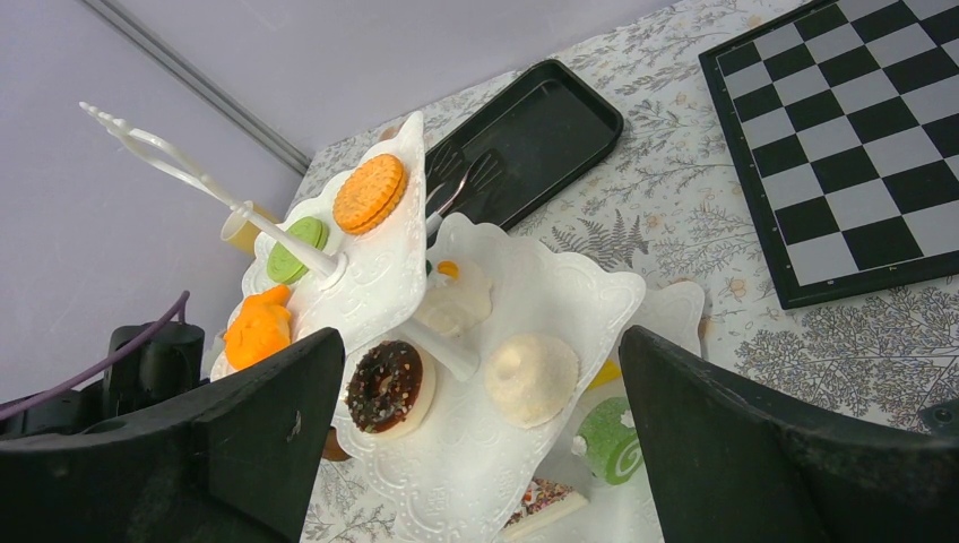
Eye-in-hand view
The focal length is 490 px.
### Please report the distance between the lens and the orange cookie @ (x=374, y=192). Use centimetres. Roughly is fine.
Around 25 cm.

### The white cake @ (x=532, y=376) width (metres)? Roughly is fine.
Around 0.05 m.

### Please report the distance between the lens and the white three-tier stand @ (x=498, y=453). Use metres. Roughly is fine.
Around 0.29 m.

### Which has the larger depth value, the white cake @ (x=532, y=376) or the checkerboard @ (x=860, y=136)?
The checkerboard.

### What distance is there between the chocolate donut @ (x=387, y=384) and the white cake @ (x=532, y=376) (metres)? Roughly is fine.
Around 0.12 m.

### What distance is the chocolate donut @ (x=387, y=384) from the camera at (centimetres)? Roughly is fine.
Around 34 cm.

